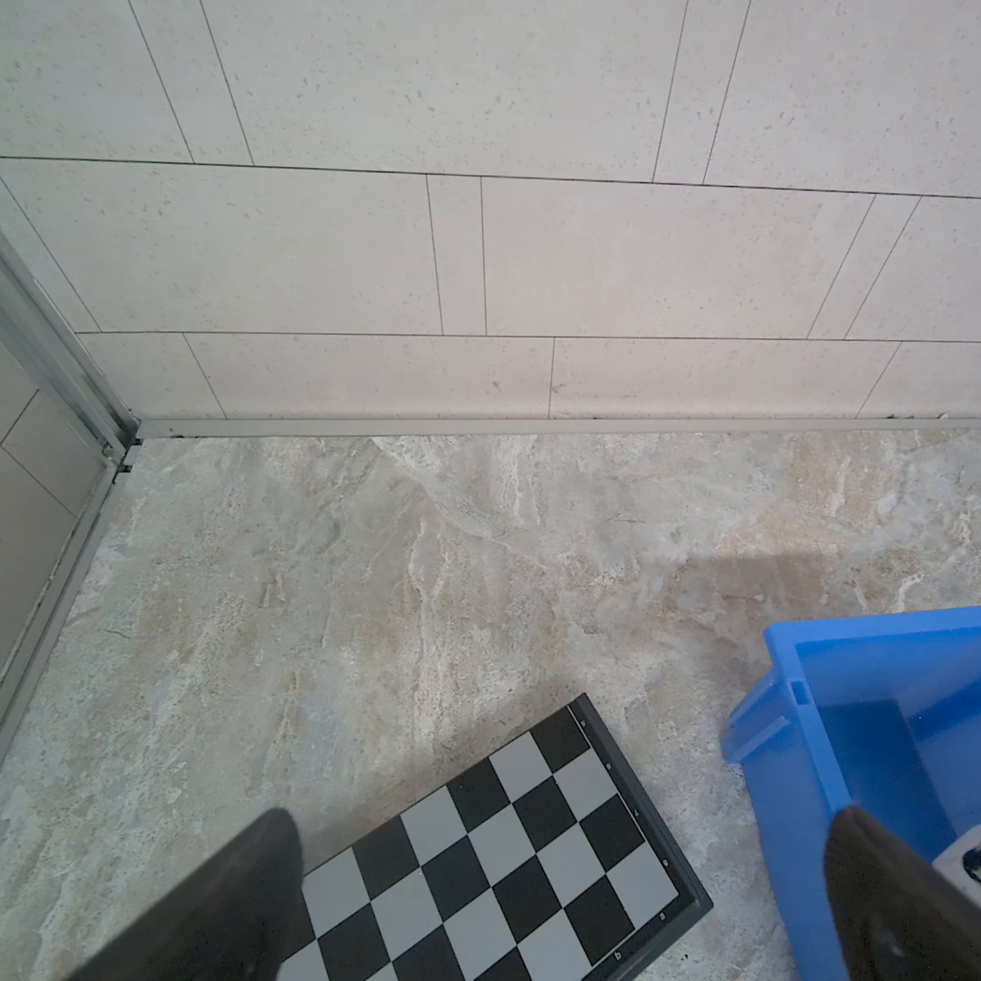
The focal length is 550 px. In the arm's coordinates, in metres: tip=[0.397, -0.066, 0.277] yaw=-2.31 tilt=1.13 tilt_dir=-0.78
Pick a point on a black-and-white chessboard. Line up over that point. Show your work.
Black-and-white chessboard: at (508, 848)
Where the gripper would land: (535, 907)
Offset right in the image ≈ -0.015 m
Offset up in the image ≈ 0.024 m
Image right, in the arm's axes = (cos(yaw), sin(yaw)) = (cos(-2.31), sin(-2.31)) = (-0.674, -0.739)
Image up, in the arm's axes = (-sin(yaw), cos(yaw)) = (0.739, -0.674)
Move = offset right × image right + offset up × image up = -0.015 × (-0.674, -0.739) + 0.024 × (0.739, -0.674) = (0.028, -0.005) m
New position = tip + move = (0.397, -0.066) + (0.028, -0.005) = (0.425, -0.071) m
Length of the move = √(0.028² + (-0.005)²) = 0.028 m
Lined up to begin with (within 0.02 m)? 0.028 ≥ 0.02, so no
